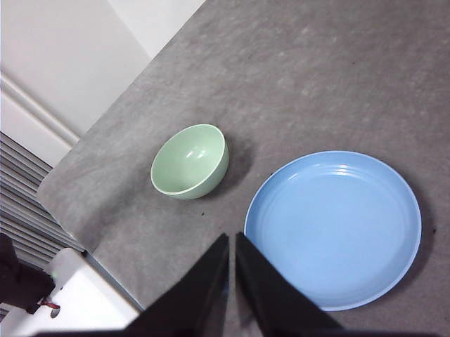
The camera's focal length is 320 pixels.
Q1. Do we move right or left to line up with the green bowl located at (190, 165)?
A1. Left

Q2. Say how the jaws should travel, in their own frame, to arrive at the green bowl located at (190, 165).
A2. Left by 7.1 cm, down by 12.6 cm and forward by 41.6 cm

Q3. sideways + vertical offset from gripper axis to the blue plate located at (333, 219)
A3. Right by 12.5 cm and down by 12.7 cm

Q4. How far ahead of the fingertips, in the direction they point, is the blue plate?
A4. 23.3 cm

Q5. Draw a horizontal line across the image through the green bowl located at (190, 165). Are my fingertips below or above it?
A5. Below

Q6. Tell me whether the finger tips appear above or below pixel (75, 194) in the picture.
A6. Below

